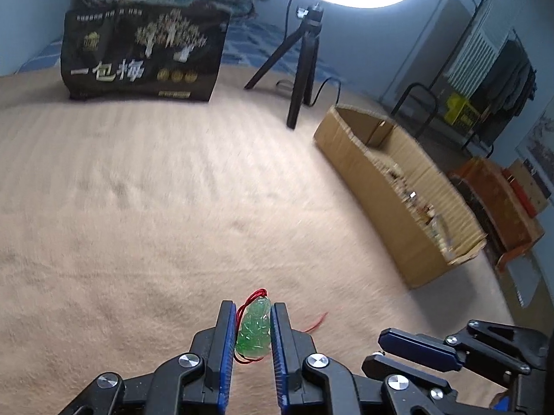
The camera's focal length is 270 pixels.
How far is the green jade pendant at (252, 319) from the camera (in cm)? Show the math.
True size ≈ 3.2 cm
Edges: (252, 362), (253, 292)
Apparent size = √((253 − 252)² + (362 − 292)²) = 70 px
Depth = focal length × true size / apparent size = 270 × 3.2 / 70 = 12.3 cm
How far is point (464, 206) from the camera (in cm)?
29.9
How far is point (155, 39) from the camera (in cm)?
25.6
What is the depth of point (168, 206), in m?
0.226
